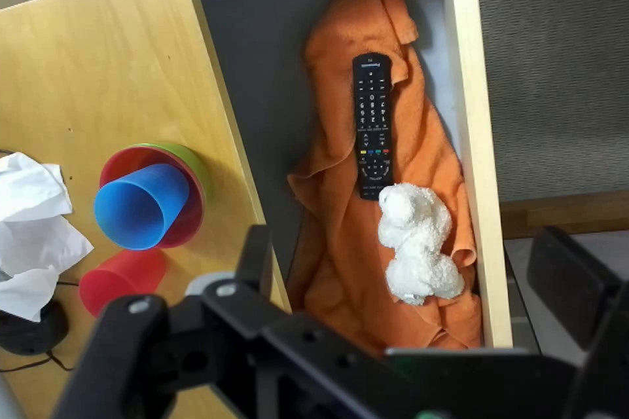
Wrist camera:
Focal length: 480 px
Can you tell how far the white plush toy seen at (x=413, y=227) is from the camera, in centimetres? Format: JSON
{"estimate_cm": 66.1}

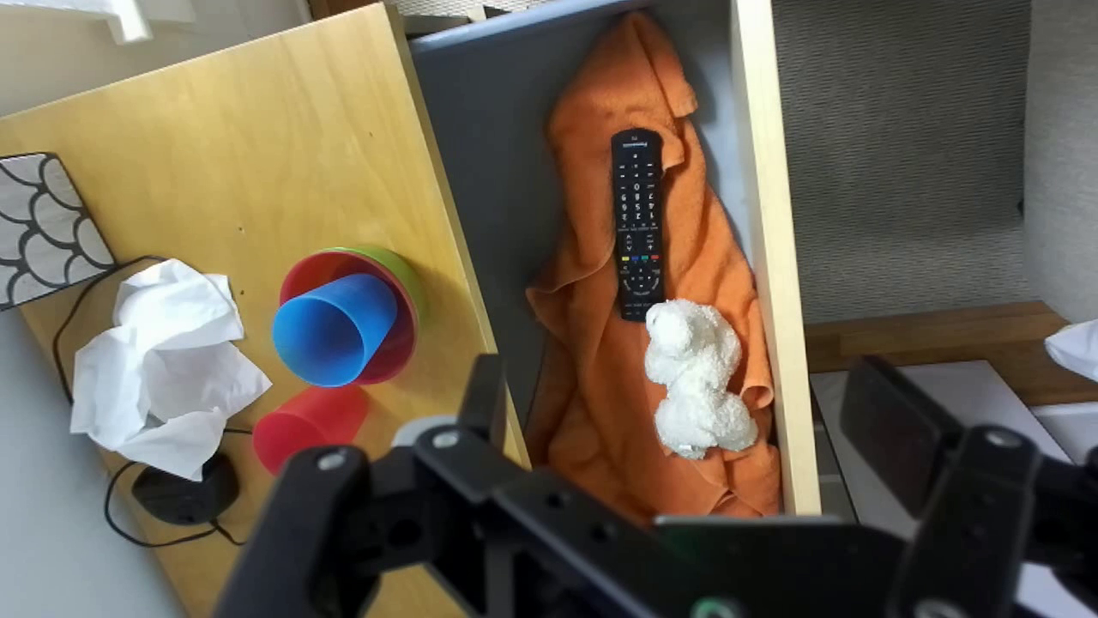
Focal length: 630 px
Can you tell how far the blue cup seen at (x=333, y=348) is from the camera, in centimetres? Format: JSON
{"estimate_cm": 51.5}

